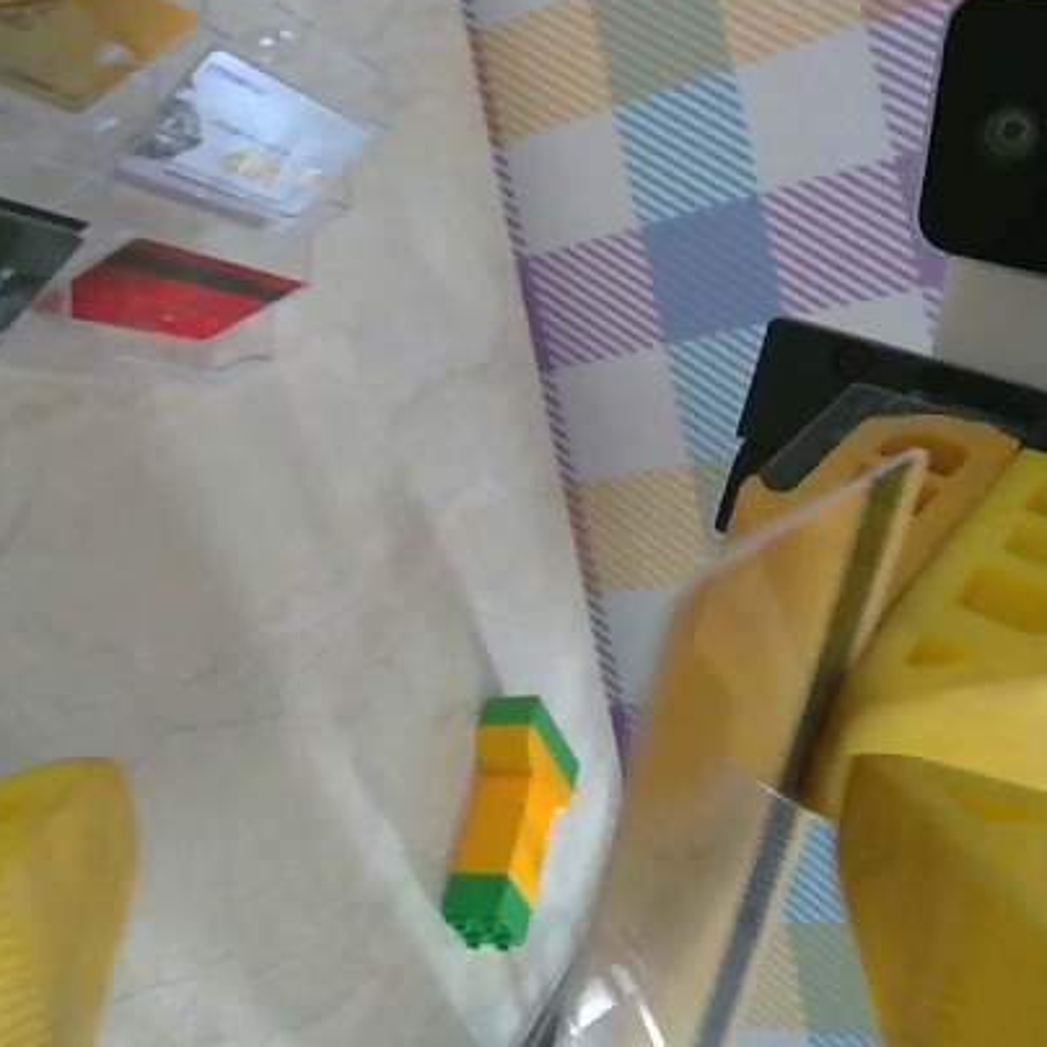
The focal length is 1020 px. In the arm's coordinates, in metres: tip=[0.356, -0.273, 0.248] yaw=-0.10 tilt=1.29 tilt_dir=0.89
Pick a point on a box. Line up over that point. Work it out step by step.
Box: pixel (47, 343)
Where the gripper would land: (481, 813)
Offset right in the picture: about 0.100 m (measured in the arm's xy plane; from this camera angle, the point appears left of the landing spot)
Offset up in the picture: about 0.172 m
Picture right, in the arm's axes = (cos(yaw), sin(yaw)) = (cos(-0.10), sin(-0.10)) = (0.995, -0.100)
Picture up, in the arm's axes = (-sin(yaw), cos(yaw)) = (0.100, 0.995)
Move = offset right * picture right + offset up * picture up = 0.100 * (0.995, -0.100) + 0.172 * (0.100, 0.995) = (0.117, 0.161) m
Target = tip + move = (0.356, -0.273) + (0.117, 0.161) = (0.473, -0.112) m
Distance to move = sqrt(0.117^2 + 0.161^2) = 0.199 m
Lined up before moving (within 0.02 m)? 0.199 >= 0.02, so no
